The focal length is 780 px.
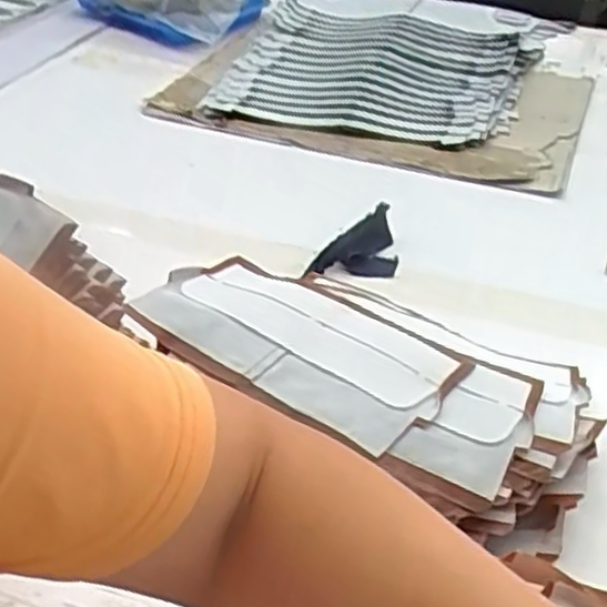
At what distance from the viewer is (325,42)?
1134 mm

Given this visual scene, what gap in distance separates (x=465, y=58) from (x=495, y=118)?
0.104 meters

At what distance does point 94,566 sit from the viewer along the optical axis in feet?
0.892

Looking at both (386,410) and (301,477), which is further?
(386,410)

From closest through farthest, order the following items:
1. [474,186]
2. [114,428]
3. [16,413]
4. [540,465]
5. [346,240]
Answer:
[16,413] → [114,428] → [540,465] → [346,240] → [474,186]

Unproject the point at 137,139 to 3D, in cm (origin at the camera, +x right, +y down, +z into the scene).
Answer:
(-21.3, -21.1, 103.8)

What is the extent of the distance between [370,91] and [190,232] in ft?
1.206

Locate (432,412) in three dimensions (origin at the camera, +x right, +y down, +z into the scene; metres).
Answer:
(0.083, 0.070, 0.498)

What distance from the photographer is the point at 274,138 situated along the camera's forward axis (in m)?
0.979

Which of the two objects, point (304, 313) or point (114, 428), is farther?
point (304, 313)

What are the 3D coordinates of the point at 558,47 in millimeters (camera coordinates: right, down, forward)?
(385, -386, 1176)

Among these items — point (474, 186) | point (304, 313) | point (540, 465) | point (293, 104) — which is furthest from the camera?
point (293, 104)

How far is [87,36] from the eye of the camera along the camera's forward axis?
1199 mm

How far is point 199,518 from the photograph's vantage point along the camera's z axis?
296mm

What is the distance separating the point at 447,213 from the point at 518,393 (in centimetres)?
41.9

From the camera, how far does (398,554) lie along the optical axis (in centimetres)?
27.4

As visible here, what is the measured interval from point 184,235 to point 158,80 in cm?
38.0

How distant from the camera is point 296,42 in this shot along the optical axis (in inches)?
44.88

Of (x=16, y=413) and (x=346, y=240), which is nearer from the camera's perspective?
(x=16, y=413)

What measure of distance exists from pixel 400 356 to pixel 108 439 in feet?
1.044

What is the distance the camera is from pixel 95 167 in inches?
42.21

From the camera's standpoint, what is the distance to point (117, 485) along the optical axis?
0.253m

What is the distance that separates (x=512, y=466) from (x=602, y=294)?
328 mm
